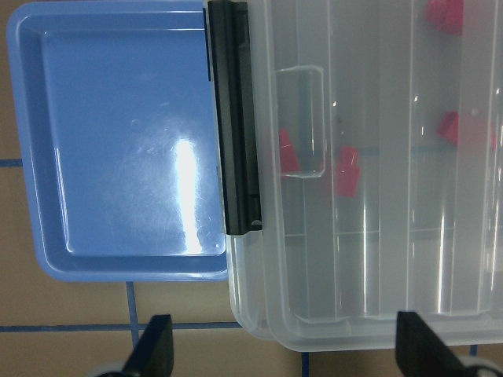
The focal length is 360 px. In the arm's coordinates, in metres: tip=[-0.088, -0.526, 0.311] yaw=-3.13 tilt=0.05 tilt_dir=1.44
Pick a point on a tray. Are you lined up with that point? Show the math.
Tray: pixel (118, 157)
Where the gripper would land: (271, 234)
Offset right in the picture ≈ -0.184 m
Offset up in the picture ≈ 0.051 m
Picture right, in the arm's axes = (cos(yaw), sin(yaw)) = (cos(-3.13), sin(-3.13)) = (-1.000, -0.012)
Picture up, in the arm's axes = (-sin(yaw), cos(yaw)) = (0.012, -1.000)
Move = offset right * picture right + offset up * picture up = -0.184 * (-1.000, -0.012) + 0.051 * (0.012, -1.000) = (0.185, -0.049) m
New position = tip + move = (-0.088, -0.526) + (0.185, -0.049) = (0.097, -0.575) m
Distance to move = sqrt(0.185^2 + (-0.049)^2) = 0.191 m
Lined up (within 0.02 m)? 0.191 >= 0.02, so no
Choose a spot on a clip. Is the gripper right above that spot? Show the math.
Clip: pixel (236, 118)
Where the gripper would land: (271, 234)
Offset right in the picture ≈ -0.025 m
Offset up in the picture ≈ 0.091 m
Picture right, in the arm's axes = (cos(yaw), sin(yaw)) = (cos(-3.13), sin(-3.13)) = (-1.000, -0.012)
Picture up, in the arm's axes = (-sin(yaw), cos(yaw)) = (0.012, -1.000)
Move = offset right * picture right + offset up * picture up = -0.025 * (-1.000, -0.012) + 0.091 * (0.012, -1.000) = (0.026, -0.091) m
New position = tip + move = (-0.088, -0.526) + (0.026, -0.091) = (-0.062, -0.617) m
Distance to move = sqrt(0.026^2 + (-0.091)^2) = 0.095 m
Lined up (within 0.02 m)? 0.095 >= 0.02, so no
